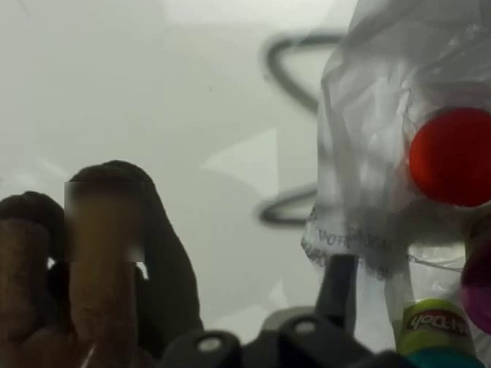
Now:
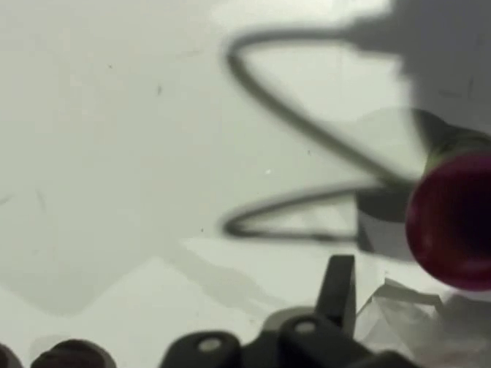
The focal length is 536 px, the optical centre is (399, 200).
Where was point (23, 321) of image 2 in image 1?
[51, 159]
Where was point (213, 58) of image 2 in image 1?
out of view
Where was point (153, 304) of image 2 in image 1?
[166, 90]
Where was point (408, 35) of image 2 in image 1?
out of view
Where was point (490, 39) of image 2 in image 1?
out of view
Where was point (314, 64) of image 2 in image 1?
out of view
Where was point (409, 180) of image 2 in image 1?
out of view
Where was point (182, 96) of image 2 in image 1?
out of view
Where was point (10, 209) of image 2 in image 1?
out of view
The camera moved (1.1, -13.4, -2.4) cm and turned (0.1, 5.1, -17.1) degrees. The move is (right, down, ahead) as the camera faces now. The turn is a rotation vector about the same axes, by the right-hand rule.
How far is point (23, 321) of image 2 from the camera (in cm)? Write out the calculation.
In image 1: (51, 159)
Lens distortion: small
With the camera's turn undone = (51, 159) rotated by (-0.1, -5.1, 17.1) degrees = (10, 43)
Disparity in y = 43 - 321 = -278 px
Pixels from centre = 43 - 200 = -157 px
Depth = (focal length · move down - pixels from centre · move ahead) / disparity = (536 · (-13.4) - (-157) · (-2.4)) / (-278) = (-7182.4 - 376.8) / (-278) = -7559.2 / (-278) = 27.2 cm
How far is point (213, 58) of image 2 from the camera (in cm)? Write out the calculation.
In image 1: out of view, so can't triangulate
Depth ≈ 21.5 cm
